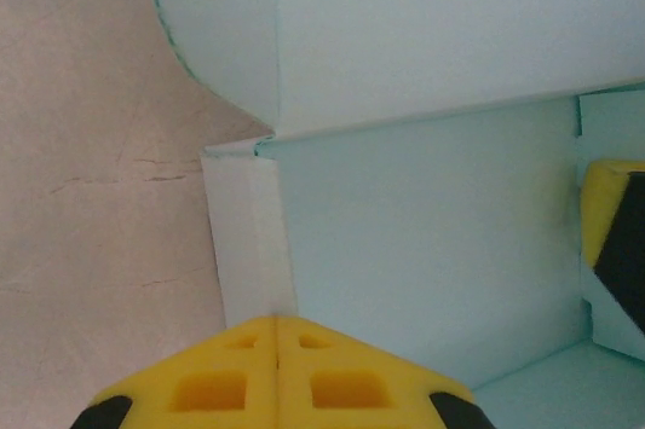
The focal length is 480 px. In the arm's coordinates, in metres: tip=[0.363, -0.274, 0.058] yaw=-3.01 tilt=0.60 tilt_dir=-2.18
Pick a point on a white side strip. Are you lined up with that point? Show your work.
White side strip: pixel (247, 237)
Spot straight below the gripper: (226, 301)
Offset right in the image ≈ -0.002 m
Offset up in the image ≈ 0.020 m
Image right, in the arm's axes = (cos(yaw), sin(yaw)) = (cos(-3.01), sin(-3.01)) = (-0.991, -0.131)
Image up, in the arm's axes = (-sin(yaw), cos(yaw)) = (0.131, -0.991)
Move = offset right × image right + offset up × image up = -0.002 × (-0.991, -0.131) + 0.020 × (0.131, -0.991) = (0.005, -0.020) m
Target = tip + move = (0.363, -0.274) + (0.005, -0.020) = (0.368, -0.294) m
Distance to move = √(0.005² + (-0.020)²) = 0.021 m
Lined up (within 0.02 m)? 0.021 ≥ 0.02, so no
